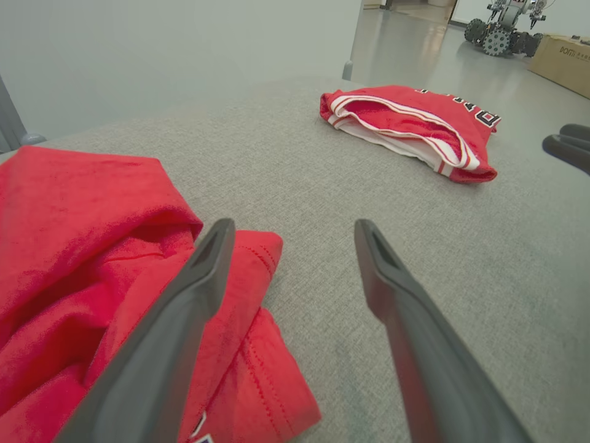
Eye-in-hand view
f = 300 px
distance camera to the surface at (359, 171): 26.8 centimeters
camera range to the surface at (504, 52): 227.3 centimeters
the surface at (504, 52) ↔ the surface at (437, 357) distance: 300.6 centimeters
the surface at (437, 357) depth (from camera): 6.5 centimeters
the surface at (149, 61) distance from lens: 61.7 centimeters
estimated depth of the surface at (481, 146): 30.4 centimeters
